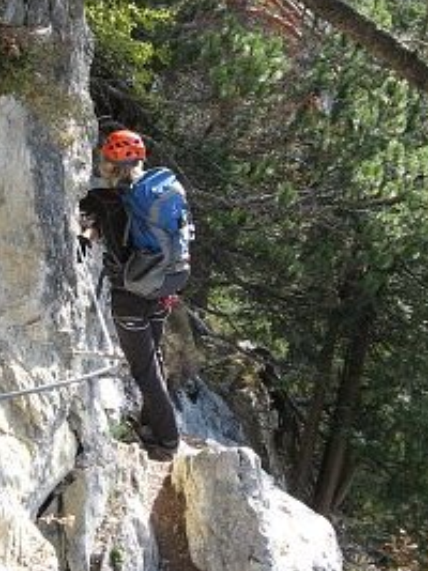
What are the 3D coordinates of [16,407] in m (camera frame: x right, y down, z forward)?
(-1.09, 0.67, 6.58)

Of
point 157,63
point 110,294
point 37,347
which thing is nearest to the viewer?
point 37,347

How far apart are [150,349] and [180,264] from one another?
0.84 m

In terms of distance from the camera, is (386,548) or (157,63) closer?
(157,63)

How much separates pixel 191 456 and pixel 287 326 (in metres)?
5.53

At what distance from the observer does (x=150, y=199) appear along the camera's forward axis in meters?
7.29

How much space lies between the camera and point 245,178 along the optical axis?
11739 mm

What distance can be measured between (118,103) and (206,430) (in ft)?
11.8

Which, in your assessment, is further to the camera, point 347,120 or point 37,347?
point 347,120

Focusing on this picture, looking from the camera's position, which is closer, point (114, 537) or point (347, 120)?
point (114, 537)

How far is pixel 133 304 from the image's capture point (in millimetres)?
7818

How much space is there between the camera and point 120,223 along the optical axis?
25.0 ft

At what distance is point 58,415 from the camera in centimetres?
698

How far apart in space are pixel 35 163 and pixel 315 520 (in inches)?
190

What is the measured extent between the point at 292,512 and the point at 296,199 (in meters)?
3.13

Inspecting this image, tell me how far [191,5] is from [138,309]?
4258mm

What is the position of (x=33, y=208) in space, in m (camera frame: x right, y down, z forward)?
(-1.00, -0.43, 6.63)

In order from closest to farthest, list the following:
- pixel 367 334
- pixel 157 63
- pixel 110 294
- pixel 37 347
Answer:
pixel 37 347 < pixel 110 294 < pixel 157 63 < pixel 367 334

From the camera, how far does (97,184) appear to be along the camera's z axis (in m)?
7.99

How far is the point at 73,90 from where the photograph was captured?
7.01 metres

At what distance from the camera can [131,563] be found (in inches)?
309

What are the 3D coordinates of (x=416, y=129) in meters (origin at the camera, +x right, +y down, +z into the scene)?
(2.08, -1.60, 12.35)

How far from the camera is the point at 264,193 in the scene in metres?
12.0
